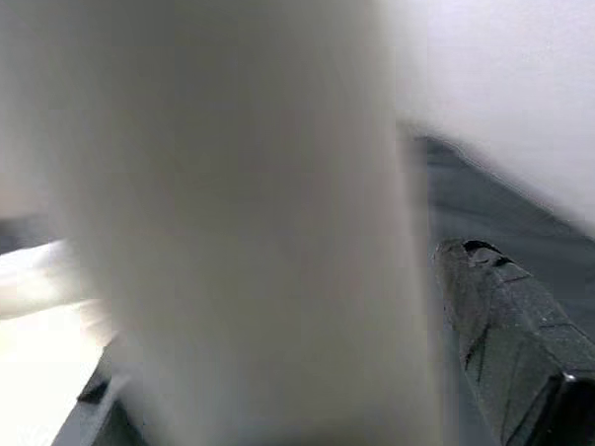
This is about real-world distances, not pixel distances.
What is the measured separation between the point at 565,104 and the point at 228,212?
423 millimetres

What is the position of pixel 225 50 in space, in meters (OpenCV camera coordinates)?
(-0.007, -0.017, 0.039)

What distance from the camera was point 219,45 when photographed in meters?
0.039

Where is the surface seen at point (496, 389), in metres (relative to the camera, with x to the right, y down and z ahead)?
(0.035, 0.029, 0.070)

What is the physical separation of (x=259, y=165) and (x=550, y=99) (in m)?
0.433

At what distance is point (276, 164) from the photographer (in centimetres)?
4.4

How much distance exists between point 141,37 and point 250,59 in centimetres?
1.1

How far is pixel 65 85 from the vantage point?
0.042m

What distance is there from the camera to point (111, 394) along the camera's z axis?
63mm

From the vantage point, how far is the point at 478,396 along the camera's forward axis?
78 millimetres

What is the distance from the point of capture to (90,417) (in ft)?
0.204

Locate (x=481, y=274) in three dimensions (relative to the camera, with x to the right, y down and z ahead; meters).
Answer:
(0.037, 0.010, 0.079)

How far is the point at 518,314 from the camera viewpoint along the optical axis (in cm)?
6.5

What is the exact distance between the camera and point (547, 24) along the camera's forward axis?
36.3 centimetres

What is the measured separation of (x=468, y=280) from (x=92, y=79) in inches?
2.96

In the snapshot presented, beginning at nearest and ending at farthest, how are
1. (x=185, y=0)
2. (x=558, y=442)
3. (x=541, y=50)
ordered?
(x=185, y=0), (x=558, y=442), (x=541, y=50)

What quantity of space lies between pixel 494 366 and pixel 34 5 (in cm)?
8.3

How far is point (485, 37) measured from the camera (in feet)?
1.442

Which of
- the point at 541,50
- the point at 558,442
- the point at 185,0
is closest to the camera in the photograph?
the point at 185,0

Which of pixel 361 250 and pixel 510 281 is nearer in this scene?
pixel 361 250

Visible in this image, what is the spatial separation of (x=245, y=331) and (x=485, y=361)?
0.047 metres

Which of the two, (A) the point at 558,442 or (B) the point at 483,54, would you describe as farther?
(B) the point at 483,54
